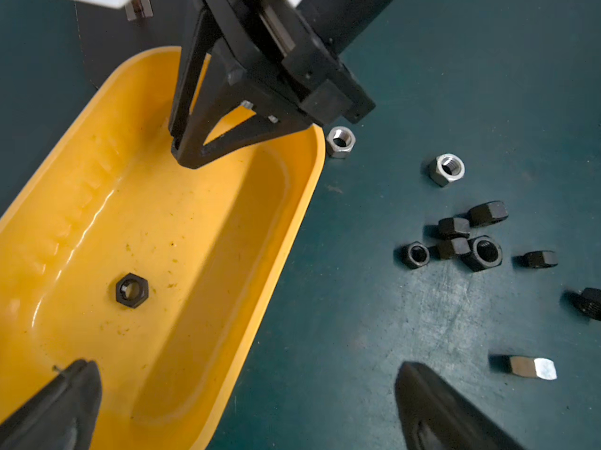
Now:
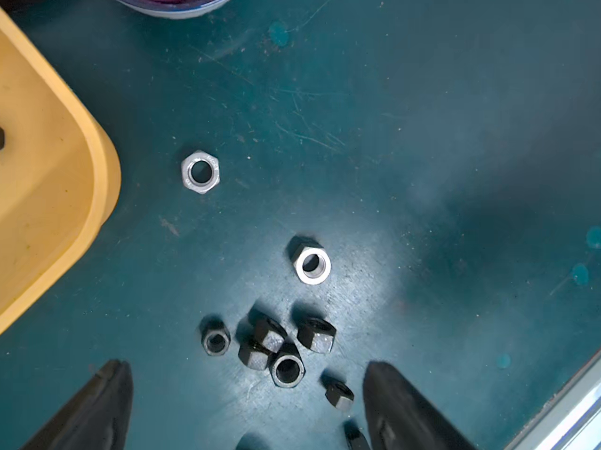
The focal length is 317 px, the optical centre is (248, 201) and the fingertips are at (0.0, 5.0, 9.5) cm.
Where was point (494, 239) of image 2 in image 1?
[552, 109]
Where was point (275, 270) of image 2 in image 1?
[424, 188]
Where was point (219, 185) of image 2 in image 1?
[353, 148]
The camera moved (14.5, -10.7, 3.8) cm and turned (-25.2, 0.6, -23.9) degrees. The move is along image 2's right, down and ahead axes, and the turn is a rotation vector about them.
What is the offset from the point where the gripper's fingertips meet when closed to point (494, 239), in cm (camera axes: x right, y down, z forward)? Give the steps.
In image 1: (552, 109)
Lens distortion: small
Without the rotation = (552, 109) rotated by (25.2, -0.6, 23.9) degrees = (633, 100)
Shift in x = 633 − 494 = 139 px
Pixels from centre = 633 − 248 = 385 px
Depth = (focal length × move right − pixels from centre × move ahead) / shift = (317 × 14.5 − 385 × 3.8) / 139 = (4596.5 − 1463) / 139 = 3133.5 / 139 = 22.5 cm
Right of the camera ≈ 17.5 cm
Down from the camera ≈ 2.5 cm
Offset = (right, down, depth) − fingertips = (17.5, 2.5, 22.5) − (0.0, 5.0, 9.5) = (17.5, -2.5, 13.0) cm
Between the fingers? no
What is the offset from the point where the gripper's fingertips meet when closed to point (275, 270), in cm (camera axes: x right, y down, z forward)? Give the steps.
In image 1: (424, 188)
Lens distortion: small
Without the rotation = (424, 188) rotated by (25.2, -0.6, 23.9) degrees = (451, 123)
Shift in x = 451 − 275 = 176 px
Pixels from centre = 451 − 248 = 203 px
Depth = (focal length × move right − pixels from centre × move ahead) / shift = (317 × 14.5 − 203 × 3.8) / 176 = (4596.5 − 771.4) / 176 = 3825.1 / 176 = 21.7 cm
Right of the camera ≈ 1.9 cm
Down from the camera ≈ 4.4 cm
Offset = (right, down, depth) − fingertips = (1.9, 4.4, 21.7) − (0.0, 5.0, 9.5) = (1.9, -0.6, 12.2) cm
Between the fingers? no
